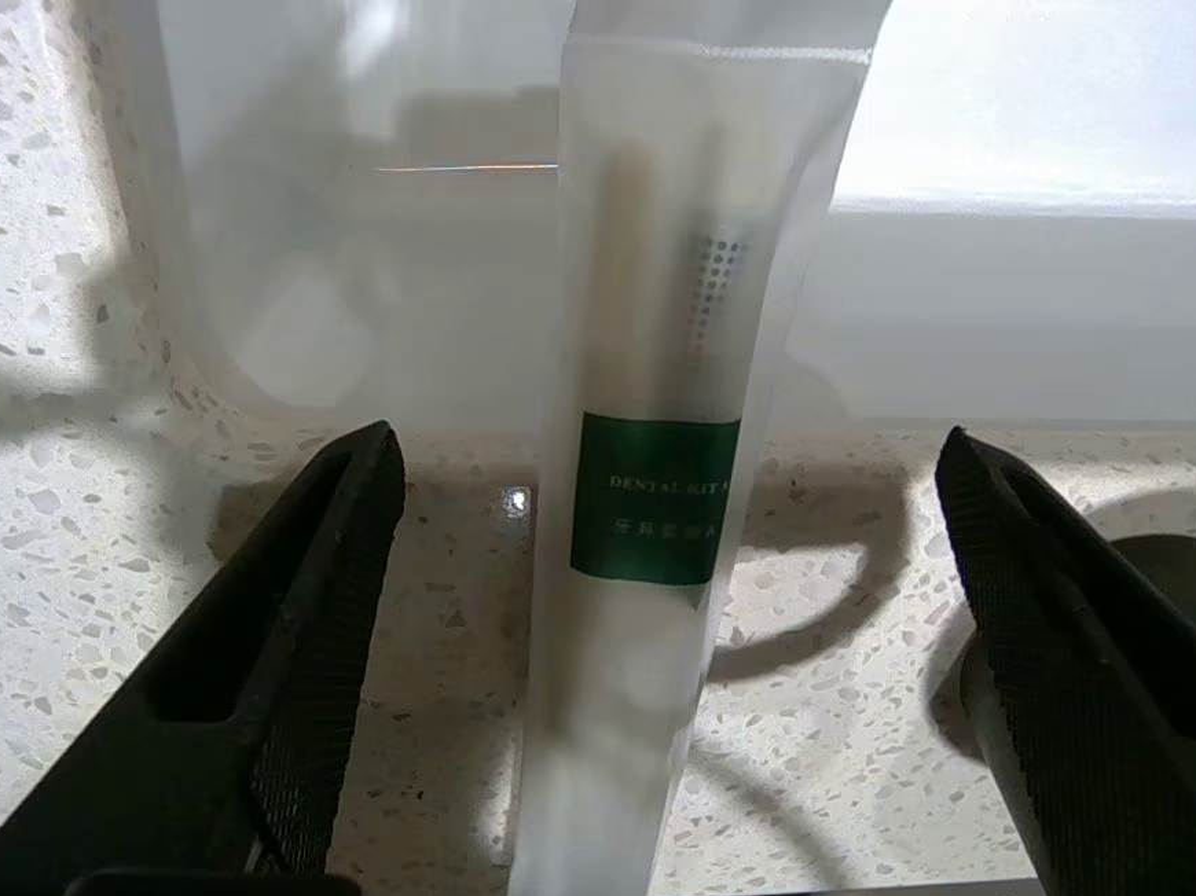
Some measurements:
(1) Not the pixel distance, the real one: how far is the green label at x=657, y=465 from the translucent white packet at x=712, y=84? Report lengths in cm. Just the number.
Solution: 5.2
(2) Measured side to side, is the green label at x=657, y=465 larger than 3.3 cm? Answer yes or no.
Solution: no
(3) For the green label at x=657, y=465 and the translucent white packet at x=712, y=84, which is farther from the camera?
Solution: green label
